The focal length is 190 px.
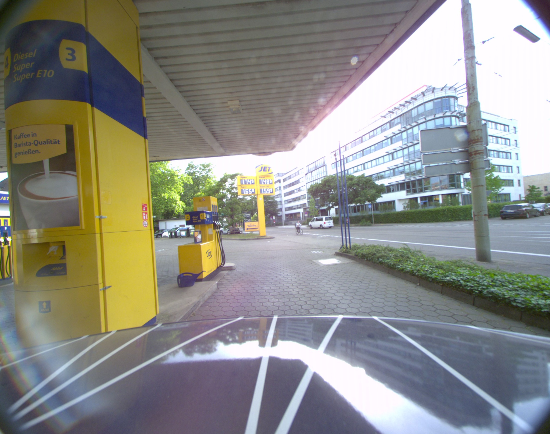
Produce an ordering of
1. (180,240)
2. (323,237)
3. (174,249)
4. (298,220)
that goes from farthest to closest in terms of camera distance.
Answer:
1. (298,220)
2. (180,240)
3. (323,237)
4. (174,249)

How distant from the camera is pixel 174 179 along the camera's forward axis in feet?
117

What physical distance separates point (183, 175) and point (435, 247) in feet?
136

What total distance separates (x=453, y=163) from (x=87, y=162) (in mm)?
8830

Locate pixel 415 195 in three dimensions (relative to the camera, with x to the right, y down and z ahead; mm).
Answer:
(24509, -4217, 33949)

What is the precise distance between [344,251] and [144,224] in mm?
7384

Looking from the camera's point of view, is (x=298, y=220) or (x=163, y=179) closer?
(x=163, y=179)

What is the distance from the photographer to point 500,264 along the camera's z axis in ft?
20.2

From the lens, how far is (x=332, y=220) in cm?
2925

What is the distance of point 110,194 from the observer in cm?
219

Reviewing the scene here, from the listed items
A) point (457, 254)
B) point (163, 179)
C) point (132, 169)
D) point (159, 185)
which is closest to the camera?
point (132, 169)

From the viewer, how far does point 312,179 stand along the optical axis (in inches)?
2454

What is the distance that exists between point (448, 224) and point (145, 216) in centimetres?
2805

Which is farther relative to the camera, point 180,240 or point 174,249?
point 180,240

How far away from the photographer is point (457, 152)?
246 inches

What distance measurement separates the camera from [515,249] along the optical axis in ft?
26.5

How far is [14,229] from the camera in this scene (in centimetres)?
174

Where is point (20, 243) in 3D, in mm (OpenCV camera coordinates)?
(-2297, 220, 1739)

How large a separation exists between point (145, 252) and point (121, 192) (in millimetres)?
840

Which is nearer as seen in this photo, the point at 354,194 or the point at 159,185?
the point at 354,194

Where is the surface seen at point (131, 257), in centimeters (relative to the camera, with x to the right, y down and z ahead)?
(-181, 48, 241)

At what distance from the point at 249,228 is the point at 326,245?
12.3 metres

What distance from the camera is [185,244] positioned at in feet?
60.7
